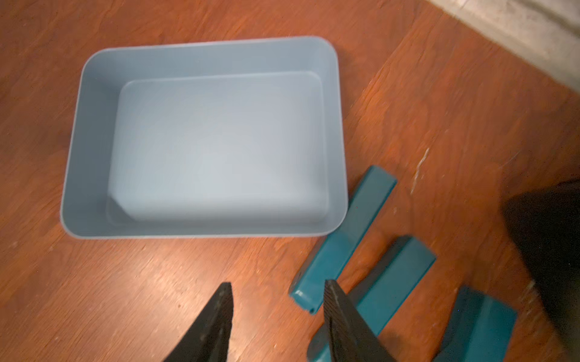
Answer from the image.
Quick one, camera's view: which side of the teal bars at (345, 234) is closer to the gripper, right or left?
left
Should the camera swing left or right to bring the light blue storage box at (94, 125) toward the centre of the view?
left
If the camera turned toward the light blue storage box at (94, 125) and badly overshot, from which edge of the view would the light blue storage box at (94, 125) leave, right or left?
right
